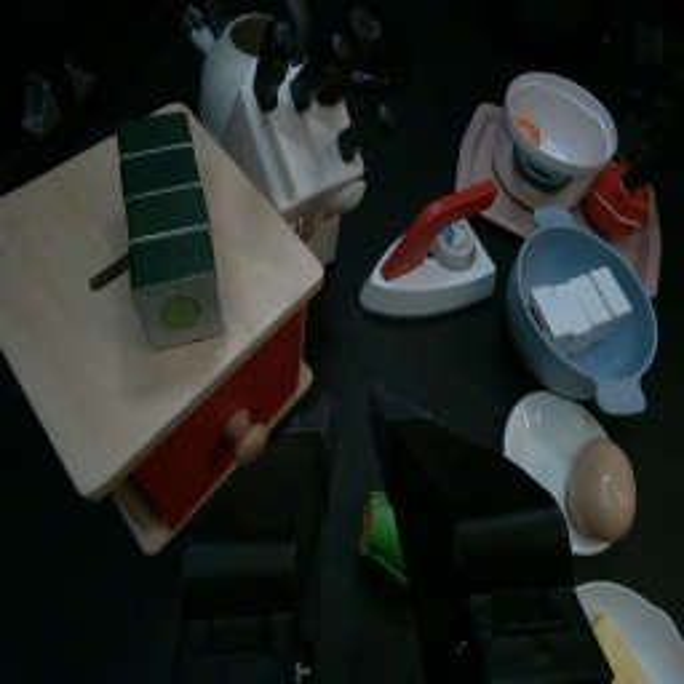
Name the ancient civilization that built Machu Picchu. Machu Picchu was built by the Inca.
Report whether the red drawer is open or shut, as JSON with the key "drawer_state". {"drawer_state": "shut"}
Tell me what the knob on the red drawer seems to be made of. The knob seems to be made of wood.
Which one's nearer, the surface at (431, 73) or the wooden box at pixel (231, 284)? The wooden box at pixel (231, 284).
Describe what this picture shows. A robot gripper hangs over a dark surface holding toy kitchen items, including a knife block, an iron, a blue pan, dishes with food, and a small wooden cabinet with a green-topped block on it.
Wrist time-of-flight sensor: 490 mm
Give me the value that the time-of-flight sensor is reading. The time-of-flight sensor is reading 490 mm.
